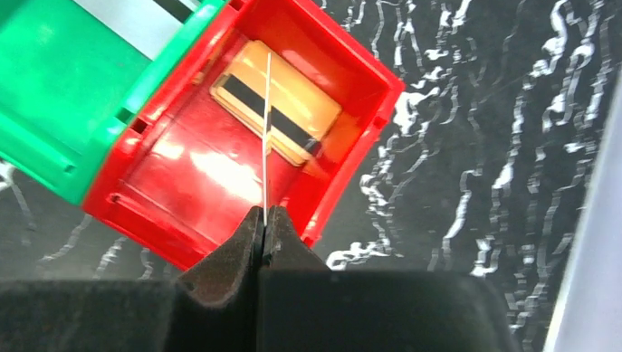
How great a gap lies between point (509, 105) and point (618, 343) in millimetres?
246

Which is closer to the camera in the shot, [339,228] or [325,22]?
[325,22]

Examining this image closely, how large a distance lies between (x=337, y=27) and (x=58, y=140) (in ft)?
0.64

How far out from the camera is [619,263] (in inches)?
16.35

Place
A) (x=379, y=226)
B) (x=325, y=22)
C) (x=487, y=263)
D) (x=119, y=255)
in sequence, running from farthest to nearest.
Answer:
(x=487, y=263) → (x=379, y=226) → (x=119, y=255) → (x=325, y=22)

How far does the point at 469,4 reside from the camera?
382 mm

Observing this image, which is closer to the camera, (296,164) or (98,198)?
(98,198)

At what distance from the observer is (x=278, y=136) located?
11.79 inches

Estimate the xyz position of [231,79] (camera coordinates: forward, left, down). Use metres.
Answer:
(0.285, 0.059, -0.071)

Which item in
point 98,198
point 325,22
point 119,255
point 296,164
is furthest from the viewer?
point 296,164

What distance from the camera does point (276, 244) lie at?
0.328 feet

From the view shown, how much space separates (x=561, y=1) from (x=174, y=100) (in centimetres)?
43.2

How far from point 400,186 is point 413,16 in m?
0.15

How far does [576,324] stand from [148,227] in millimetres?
426

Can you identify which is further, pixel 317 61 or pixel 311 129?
pixel 311 129

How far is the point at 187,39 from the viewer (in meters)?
0.21

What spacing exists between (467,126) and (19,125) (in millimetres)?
352

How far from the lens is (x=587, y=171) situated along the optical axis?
0.43 m

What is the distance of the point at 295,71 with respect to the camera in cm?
30.4

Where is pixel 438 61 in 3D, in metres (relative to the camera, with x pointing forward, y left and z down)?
(0.366, -0.117, -0.105)

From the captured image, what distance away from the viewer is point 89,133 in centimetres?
25.5

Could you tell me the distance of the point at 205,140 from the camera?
28.4cm

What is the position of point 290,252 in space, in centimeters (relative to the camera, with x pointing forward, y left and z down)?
(9.4, 0.5, 1.8)
